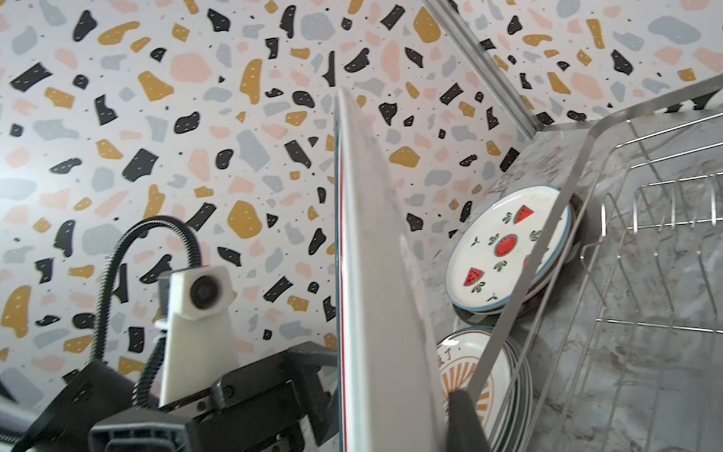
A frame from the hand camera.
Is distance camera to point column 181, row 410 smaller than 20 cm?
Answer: no
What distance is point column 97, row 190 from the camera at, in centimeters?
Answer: 74 cm
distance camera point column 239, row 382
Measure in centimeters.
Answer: 30 cm
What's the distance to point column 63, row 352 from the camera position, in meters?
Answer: 0.77 m
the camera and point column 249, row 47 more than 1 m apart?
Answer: no
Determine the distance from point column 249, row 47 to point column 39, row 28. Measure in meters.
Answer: 0.31 m
